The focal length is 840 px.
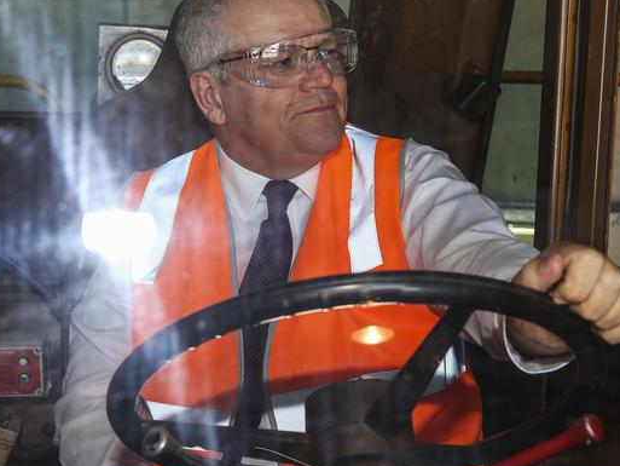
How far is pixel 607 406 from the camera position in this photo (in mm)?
1262

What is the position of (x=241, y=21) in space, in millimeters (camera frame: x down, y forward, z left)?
(-312, 1243, 102)

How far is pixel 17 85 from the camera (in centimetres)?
127

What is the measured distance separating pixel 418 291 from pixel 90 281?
2.42 feet

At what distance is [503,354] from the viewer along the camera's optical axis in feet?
3.26

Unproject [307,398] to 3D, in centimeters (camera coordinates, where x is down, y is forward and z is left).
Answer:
(17, 88, 0)

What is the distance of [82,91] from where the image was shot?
1395 mm

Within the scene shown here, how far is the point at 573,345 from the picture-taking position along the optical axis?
0.76 meters

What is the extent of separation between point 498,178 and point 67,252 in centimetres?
73

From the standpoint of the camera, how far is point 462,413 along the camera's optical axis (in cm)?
111

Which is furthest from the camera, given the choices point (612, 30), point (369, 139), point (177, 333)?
point (369, 139)

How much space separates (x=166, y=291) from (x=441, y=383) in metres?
0.39

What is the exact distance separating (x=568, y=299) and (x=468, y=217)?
425 millimetres

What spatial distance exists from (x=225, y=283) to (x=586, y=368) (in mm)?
488

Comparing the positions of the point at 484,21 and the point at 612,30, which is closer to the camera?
the point at 612,30

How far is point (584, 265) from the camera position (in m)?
0.76

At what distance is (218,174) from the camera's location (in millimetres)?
1290

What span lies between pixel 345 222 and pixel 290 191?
102mm

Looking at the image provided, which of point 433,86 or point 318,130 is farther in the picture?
point 433,86

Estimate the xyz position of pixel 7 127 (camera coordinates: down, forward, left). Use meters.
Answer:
(-0.19, 1.57, 0.55)

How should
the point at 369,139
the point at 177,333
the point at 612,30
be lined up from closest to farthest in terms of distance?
the point at 177,333
the point at 612,30
the point at 369,139

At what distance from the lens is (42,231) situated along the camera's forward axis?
1465mm

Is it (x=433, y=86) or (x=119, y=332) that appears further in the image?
(x=433, y=86)
